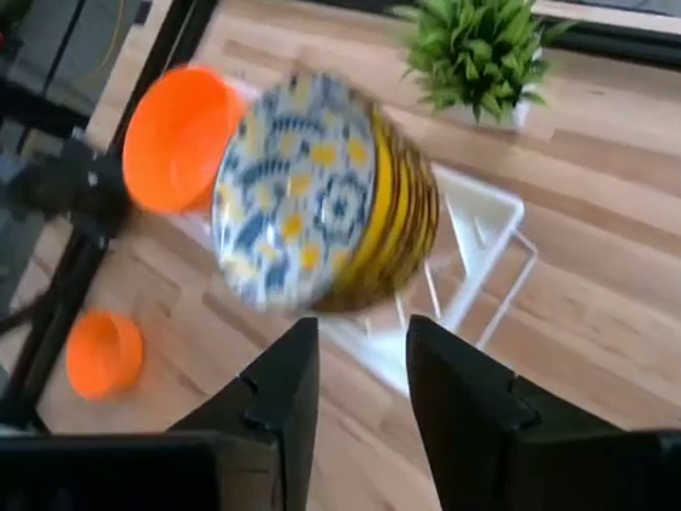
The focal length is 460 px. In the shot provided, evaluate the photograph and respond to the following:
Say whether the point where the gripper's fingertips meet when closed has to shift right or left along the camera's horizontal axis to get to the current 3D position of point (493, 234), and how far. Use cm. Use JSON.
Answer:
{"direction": "right", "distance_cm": 8.7}

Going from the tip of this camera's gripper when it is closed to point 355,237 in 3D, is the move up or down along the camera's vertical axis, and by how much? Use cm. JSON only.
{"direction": "up", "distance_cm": 2.7}

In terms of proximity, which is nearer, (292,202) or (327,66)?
(292,202)

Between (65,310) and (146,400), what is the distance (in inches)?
8.89

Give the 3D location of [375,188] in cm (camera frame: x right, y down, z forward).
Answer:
(1.6, -3.0, 20.9)

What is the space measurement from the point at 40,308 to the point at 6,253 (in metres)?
2.160

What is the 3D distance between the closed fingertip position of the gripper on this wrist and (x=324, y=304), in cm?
11.5

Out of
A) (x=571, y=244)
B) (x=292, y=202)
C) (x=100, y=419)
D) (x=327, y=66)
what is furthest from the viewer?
(x=100, y=419)

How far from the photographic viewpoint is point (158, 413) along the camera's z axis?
0.588m

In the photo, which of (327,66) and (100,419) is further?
(100,419)

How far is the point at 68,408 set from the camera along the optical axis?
0.678m

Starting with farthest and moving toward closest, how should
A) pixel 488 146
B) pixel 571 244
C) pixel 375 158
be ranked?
1. pixel 488 146
2. pixel 571 244
3. pixel 375 158

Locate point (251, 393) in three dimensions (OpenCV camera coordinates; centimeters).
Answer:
(-1.3, 2.0, 6.7)

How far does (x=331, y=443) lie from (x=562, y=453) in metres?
0.455

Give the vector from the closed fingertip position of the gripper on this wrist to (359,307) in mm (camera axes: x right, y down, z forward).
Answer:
(3, 8, 130)

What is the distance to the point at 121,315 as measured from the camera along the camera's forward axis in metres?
0.619

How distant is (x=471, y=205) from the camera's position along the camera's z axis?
11.58 inches

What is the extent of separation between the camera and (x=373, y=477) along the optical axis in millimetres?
443

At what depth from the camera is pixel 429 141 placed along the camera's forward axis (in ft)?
1.563

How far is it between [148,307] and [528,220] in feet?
1.628

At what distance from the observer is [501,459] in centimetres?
6.2

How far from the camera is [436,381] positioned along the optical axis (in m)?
0.083

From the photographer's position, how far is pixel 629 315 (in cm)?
36.9

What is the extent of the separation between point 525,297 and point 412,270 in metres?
0.207

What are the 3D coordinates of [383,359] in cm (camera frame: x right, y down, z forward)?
(2.8, 6.8, 30.1)

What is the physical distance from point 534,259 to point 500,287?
0.125 feet
